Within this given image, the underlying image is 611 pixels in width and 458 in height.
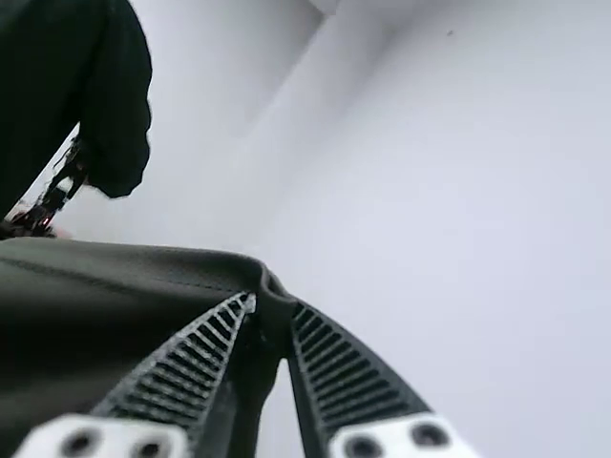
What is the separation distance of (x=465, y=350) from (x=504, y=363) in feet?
0.09

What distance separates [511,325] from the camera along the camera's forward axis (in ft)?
0.78

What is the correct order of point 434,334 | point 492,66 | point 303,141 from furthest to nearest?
point 303,141, point 492,66, point 434,334

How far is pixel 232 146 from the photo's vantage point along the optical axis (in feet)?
2.50

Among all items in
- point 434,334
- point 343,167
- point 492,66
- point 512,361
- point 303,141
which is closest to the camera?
point 512,361

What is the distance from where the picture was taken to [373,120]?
53.0 cm

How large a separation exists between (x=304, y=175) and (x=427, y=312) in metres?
0.36

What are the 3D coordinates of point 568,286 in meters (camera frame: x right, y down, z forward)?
(0.138, 0.033, 0.225)

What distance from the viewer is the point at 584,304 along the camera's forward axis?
213 mm

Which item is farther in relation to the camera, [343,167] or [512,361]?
[343,167]

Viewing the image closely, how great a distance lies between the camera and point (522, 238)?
0.874 ft

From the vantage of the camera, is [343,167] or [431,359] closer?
[431,359]

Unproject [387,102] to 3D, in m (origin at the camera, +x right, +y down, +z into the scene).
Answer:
(0.105, -0.147, 0.529)

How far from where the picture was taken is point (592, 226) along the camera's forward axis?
0.763ft

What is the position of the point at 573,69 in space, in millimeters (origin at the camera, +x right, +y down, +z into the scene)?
(196, -111, 312)

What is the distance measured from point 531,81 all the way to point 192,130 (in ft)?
1.77

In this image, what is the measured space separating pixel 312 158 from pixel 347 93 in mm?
113

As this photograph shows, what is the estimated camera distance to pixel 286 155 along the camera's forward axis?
703mm

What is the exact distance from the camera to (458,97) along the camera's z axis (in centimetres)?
41.4

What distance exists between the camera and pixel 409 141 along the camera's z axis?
0.44 metres

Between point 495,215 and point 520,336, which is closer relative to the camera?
point 520,336

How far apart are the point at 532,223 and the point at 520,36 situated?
0.22 m

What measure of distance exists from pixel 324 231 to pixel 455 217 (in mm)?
181
